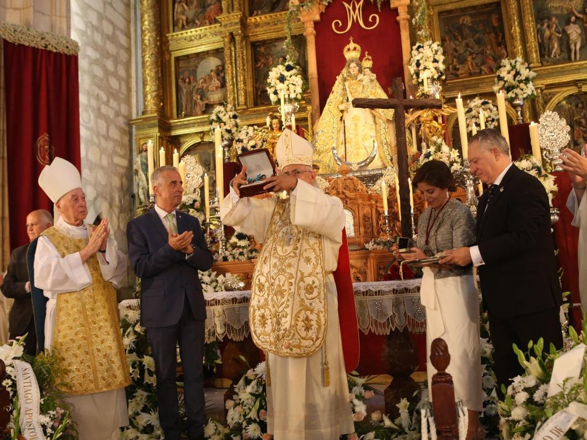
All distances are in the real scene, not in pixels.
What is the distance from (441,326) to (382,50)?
5.72m

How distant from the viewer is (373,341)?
5007 mm

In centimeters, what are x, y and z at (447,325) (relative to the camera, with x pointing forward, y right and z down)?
(303, 82, 56)

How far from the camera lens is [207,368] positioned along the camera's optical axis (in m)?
5.34

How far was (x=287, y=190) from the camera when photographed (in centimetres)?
326

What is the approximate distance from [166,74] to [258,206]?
7615mm

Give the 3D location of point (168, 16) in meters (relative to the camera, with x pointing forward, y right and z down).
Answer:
(10.57, -2.31, -3.74)

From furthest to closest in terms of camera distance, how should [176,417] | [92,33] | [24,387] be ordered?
[92,33] > [176,417] > [24,387]

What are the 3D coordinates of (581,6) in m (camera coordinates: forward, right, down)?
(8.82, 4.47, -3.31)

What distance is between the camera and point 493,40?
9206 mm

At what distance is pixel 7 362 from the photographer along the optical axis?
118 inches

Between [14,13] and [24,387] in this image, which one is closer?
[24,387]

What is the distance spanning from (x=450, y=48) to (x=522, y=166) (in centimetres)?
536

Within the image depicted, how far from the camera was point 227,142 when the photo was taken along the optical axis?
7588 mm

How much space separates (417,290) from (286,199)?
1.16 meters

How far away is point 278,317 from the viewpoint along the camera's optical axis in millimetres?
3197

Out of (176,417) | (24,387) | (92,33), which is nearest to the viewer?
(24,387)

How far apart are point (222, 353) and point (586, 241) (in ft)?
11.2

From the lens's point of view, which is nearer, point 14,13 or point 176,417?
point 176,417

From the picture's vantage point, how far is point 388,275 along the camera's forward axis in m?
4.56

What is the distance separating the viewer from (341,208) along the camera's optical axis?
3.27 meters

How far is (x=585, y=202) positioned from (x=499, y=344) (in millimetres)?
882

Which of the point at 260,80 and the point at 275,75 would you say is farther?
the point at 260,80
